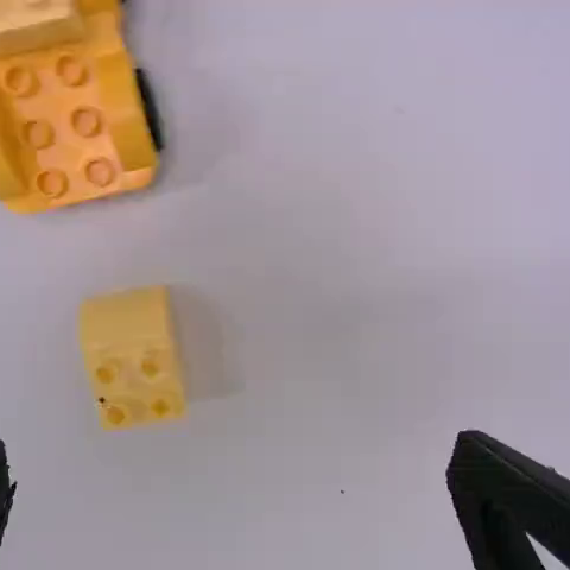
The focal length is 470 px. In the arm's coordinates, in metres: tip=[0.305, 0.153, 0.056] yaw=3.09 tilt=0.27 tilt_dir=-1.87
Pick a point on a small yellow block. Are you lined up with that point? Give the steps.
Small yellow block: pixel (134, 358)
Going straight down, the gripper lands at: (215, 332)
Offset right in the image ≈ -0.029 m
Offset up in the image ≈ 0.000 m
Image right, in the arm's axes = (cos(yaw), sin(yaw)) = (cos(3.09), sin(3.09)) = (-0.999, 0.052)
Image up, in the arm's axes = (-sin(yaw), cos(yaw)) = (-0.052, -0.999)
Move = offset right × image right + offset up × image up = -0.029 × (-0.999, 0.052) + 0.000 × (-0.052, -0.999) = (0.029, -0.002) m
Goal = tip + move = (0.305, 0.153) + (0.029, -0.002) = (0.334, 0.151) m
Length of the move = √(0.029² + (-0.002)²) = 0.029 m
Lined up (within 0.02 m)? 0.029 ≥ 0.02, so no
